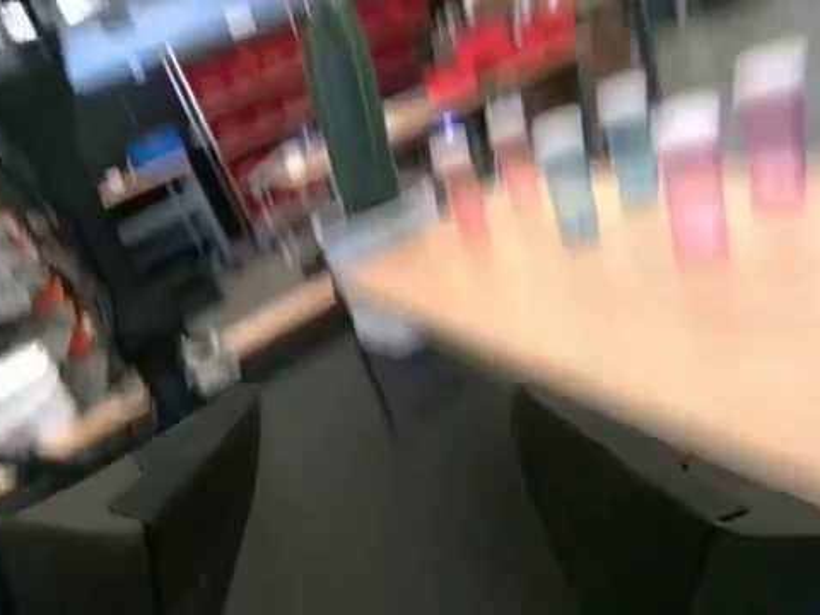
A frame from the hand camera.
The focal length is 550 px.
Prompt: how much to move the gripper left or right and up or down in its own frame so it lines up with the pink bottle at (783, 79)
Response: It's 200 millimeters right and 67 millimeters up in the gripper's frame.

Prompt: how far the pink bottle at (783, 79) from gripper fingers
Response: The gap is 278 millimeters.

